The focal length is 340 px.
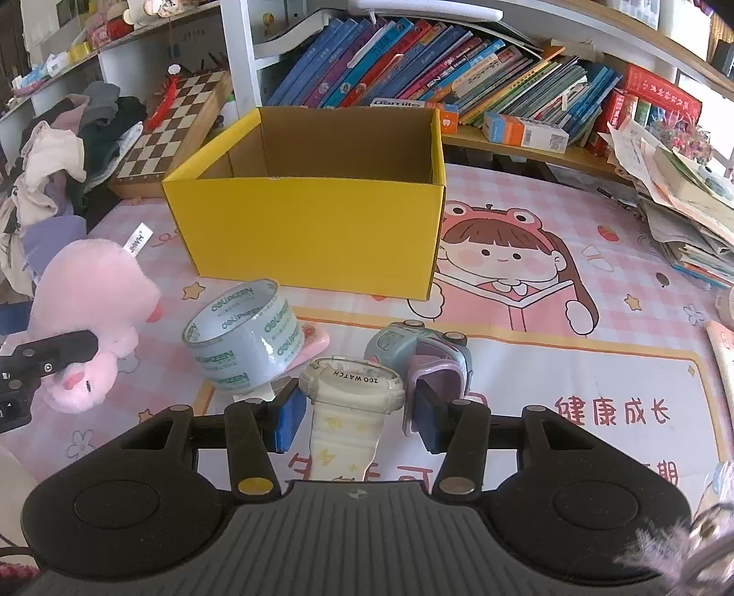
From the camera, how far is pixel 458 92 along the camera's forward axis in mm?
494

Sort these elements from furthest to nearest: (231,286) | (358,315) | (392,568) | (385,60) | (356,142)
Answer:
(385,60)
(356,142)
(231,286)
(358,315)
(392,568)

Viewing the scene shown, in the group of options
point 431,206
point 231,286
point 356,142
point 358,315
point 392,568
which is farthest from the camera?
point 356,142

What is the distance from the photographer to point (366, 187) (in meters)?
0.231

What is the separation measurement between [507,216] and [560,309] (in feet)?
0.523

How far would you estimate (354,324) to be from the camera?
29.5 centimetres

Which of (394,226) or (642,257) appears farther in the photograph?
(642,257)

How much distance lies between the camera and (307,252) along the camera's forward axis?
0.288 metres

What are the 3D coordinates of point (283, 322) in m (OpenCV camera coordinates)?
(-0.046, 0.012, 0.219)

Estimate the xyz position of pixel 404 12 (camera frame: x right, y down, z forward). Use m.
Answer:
(0.077, -0.452, 0.382)

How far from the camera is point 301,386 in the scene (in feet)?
0.420

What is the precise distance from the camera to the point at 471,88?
1.578 ft

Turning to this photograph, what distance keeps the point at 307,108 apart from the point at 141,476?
43.9cm

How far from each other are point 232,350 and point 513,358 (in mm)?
219

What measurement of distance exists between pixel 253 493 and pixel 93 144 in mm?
678

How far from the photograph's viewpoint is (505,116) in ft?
1.558

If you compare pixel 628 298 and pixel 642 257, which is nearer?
pixel 628 298

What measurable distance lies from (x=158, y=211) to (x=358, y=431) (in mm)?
480

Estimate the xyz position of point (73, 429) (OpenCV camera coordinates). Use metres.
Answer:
(-0.259, 0.115, 0.220)

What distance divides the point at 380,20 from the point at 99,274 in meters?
0.554

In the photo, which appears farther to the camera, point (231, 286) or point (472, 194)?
point (472, 194)

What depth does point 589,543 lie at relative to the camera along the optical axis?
0.110 ft

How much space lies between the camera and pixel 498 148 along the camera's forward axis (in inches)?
19.05
